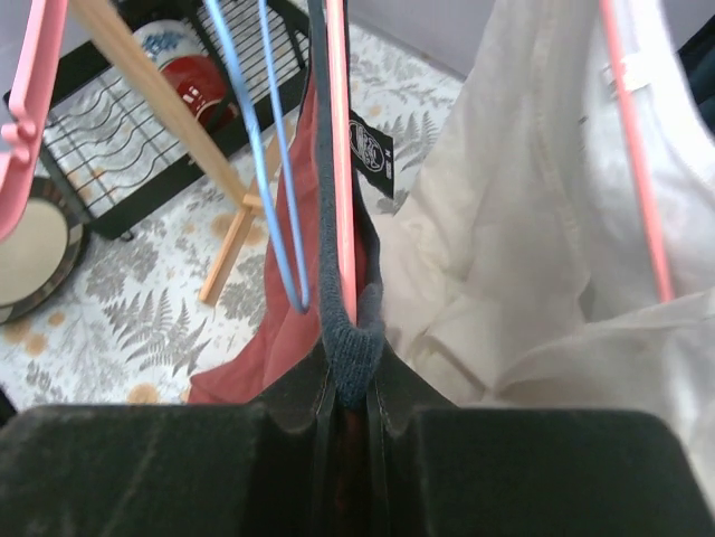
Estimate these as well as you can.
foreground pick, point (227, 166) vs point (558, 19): point (558, 19)
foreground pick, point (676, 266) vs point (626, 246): point (676, 266)
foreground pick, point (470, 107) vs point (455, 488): point (455, 488)
